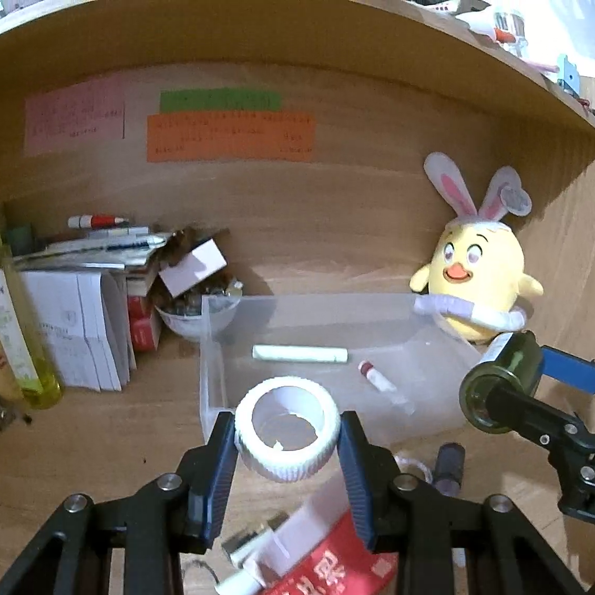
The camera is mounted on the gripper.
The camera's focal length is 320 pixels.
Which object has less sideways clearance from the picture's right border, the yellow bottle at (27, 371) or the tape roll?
the tape roll
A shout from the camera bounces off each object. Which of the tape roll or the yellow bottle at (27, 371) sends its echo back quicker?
the tape roll
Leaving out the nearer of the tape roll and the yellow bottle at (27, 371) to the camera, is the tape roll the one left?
no
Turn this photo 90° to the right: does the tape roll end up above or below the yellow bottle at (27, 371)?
below
